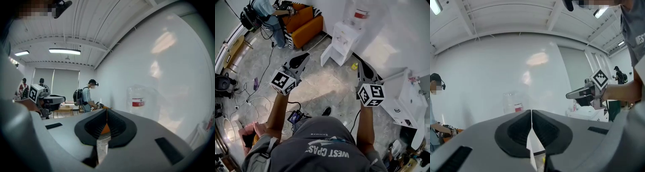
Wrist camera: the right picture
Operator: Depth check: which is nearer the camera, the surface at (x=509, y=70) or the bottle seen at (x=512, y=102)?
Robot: bottle seen at (x=512, y=102)
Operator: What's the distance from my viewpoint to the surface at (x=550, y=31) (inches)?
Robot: 47.6
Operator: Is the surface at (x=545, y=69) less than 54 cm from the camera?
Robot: no
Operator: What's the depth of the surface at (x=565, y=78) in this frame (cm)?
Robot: 128.8
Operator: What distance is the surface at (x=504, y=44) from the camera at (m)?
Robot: 1.075
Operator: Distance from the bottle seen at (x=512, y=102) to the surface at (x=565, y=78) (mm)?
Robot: 1117
